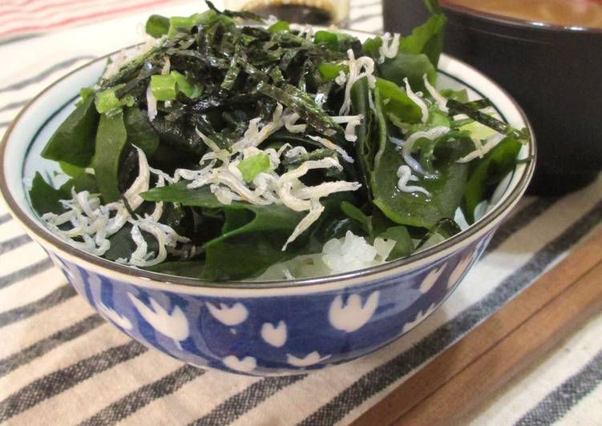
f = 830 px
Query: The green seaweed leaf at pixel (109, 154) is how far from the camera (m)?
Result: ~0.214 m.
